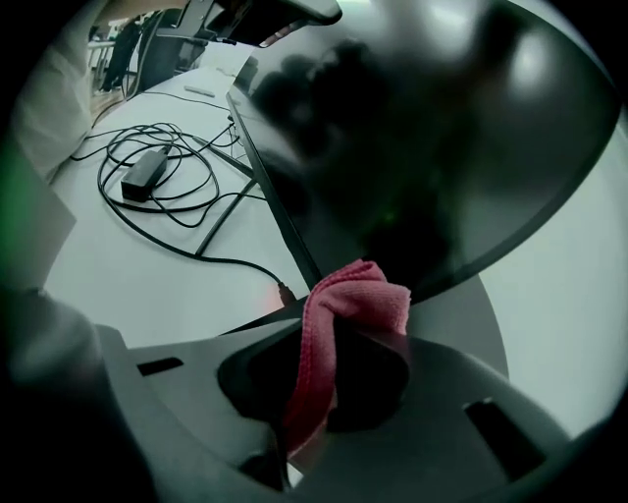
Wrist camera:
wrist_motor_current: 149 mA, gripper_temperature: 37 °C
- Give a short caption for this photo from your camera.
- Gripper holding a cloth beside a monitor
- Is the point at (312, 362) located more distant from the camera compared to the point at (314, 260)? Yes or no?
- No.
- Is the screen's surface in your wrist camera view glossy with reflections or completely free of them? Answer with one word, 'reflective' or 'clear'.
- Reflective
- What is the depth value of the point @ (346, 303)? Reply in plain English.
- The photo places the point @ (346, 303) at a depth of 9.9 cm.
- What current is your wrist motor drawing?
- 149 mA
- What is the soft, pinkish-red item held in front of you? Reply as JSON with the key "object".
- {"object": "cloth"}
